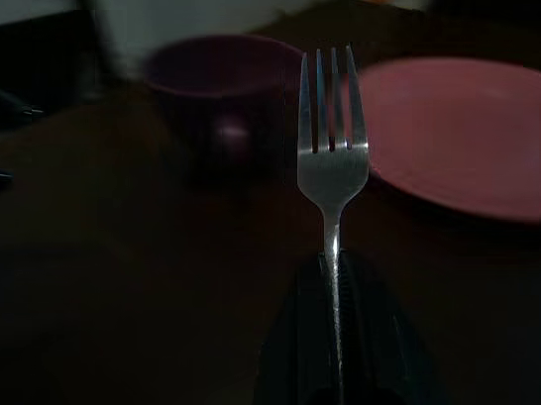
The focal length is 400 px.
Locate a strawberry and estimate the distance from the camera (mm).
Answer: This photo doesn't show any strawberry.
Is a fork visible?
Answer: yes
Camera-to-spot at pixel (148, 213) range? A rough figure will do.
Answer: around 245 mm
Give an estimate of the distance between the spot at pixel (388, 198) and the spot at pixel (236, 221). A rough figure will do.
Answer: around 92 mm
